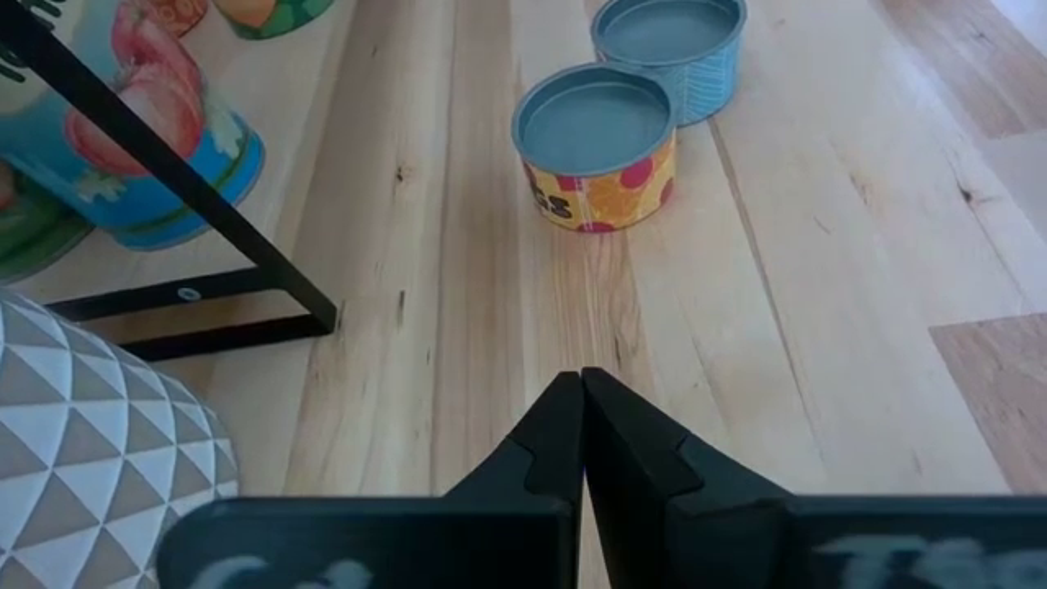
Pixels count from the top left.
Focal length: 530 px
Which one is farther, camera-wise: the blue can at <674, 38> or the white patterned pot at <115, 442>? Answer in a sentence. Given the blue can at <674, 38> and the white patterned pot at <115, 442>, the farther one from the lens is the blue can.
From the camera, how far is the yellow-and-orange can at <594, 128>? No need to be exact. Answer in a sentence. From where the picture was taken, the yellow-and-orange can at <594, 128> is about 21 centimeters away.
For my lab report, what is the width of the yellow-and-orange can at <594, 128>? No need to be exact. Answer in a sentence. The breadth of the yellow-and-orange can at <594, 128> is about 6 centimeters.
